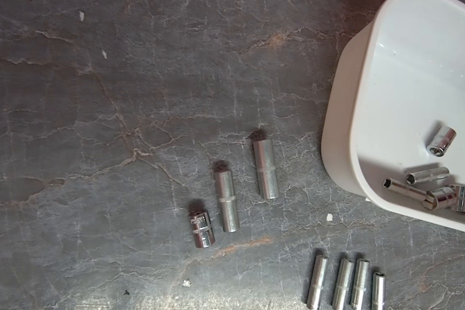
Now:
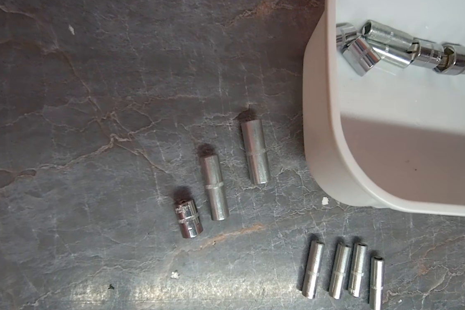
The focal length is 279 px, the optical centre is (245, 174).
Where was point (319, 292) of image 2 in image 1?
[323, 306]
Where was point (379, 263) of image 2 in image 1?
[380, 279]
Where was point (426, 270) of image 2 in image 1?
[426, 288]
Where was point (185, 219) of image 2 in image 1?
[199, 229]
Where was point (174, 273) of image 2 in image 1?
[186, 282]
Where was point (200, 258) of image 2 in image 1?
[211, 268]
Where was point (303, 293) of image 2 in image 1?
[308, 306]
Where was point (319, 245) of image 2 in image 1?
[324, 259]
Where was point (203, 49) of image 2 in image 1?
[221, 74]
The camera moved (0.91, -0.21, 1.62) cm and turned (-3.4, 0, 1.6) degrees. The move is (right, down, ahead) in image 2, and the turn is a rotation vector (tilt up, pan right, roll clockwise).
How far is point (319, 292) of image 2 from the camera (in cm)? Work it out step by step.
In image 1: (323, 306)
Lens distortion: small, but non-square pixels can throw off triangulation
Depth by eye ≈ 26.1 cm
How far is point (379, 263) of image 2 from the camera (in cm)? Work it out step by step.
In image 1: (380, 279)
Lens distortion: small, but non-square pixels can throw off triangulation
Depth by eye ≈ 26.6 cm
